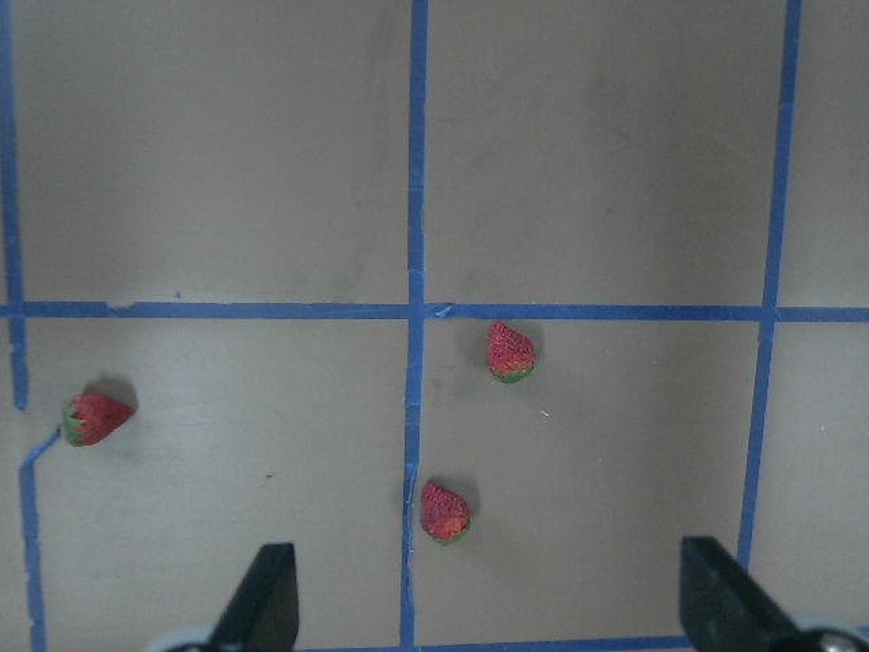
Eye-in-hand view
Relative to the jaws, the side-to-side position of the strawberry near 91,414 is 217 mm left.
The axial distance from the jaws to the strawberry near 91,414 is 206 mm.
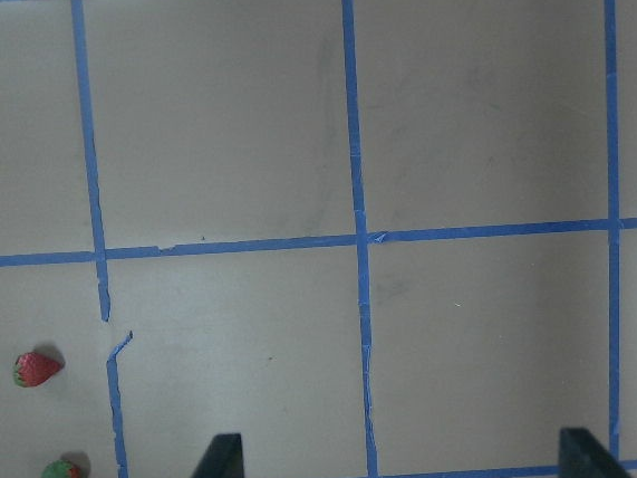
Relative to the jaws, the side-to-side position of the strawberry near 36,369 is 309 mm left.
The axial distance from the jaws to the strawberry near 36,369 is 300 mm.
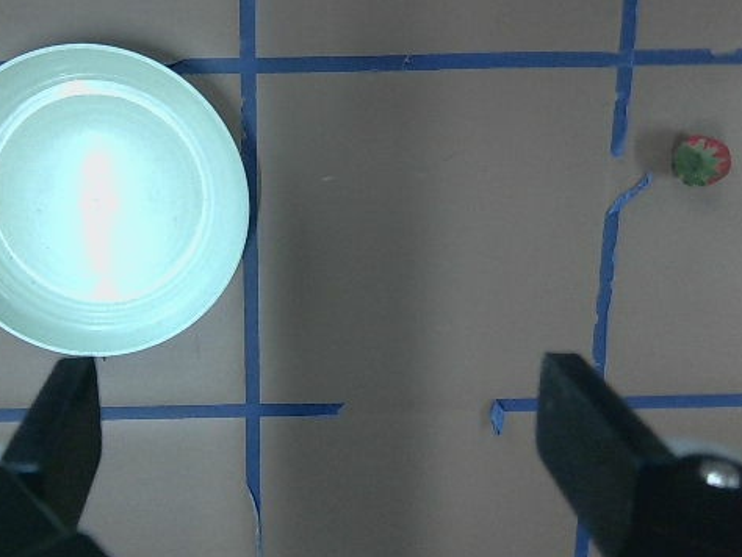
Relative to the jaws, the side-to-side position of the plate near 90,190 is 131 mm left.
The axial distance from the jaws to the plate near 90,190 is 310 mm.
